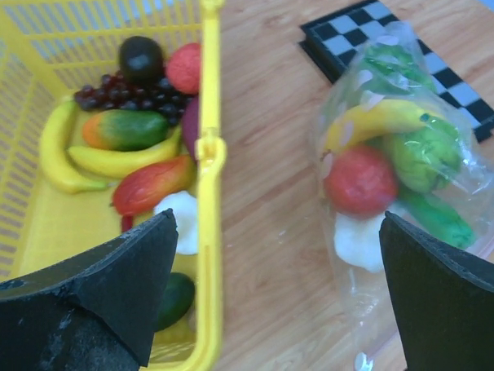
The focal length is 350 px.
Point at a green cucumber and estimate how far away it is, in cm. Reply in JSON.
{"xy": [180, 289], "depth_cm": 38.1}
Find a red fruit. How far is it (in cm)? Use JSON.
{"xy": [183, 69], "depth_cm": 46.8}
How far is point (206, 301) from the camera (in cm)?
19.9
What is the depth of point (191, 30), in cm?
48.0
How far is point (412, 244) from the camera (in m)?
0.11
